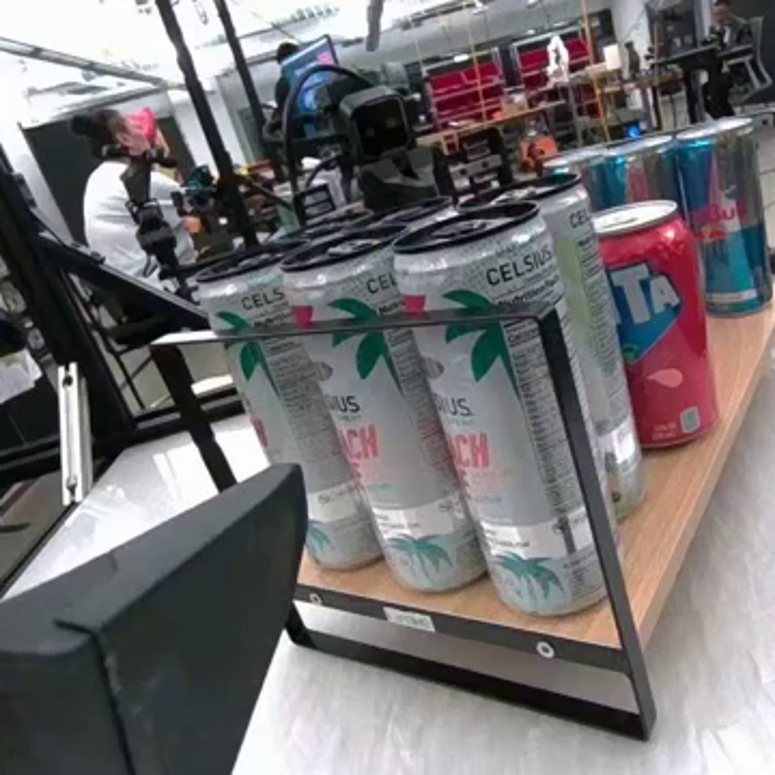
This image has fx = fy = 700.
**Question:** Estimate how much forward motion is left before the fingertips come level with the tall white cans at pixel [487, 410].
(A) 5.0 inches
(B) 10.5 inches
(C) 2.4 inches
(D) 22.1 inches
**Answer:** A

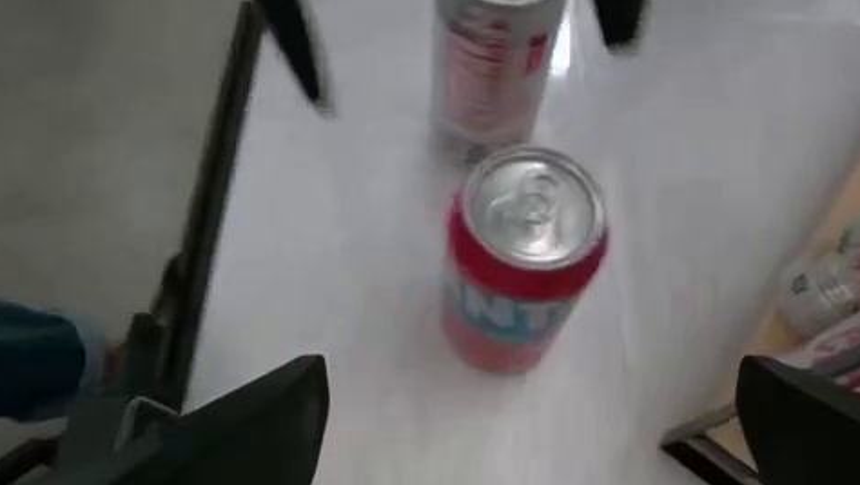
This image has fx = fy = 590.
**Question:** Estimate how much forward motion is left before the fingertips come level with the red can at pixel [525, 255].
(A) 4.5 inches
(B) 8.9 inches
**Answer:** A

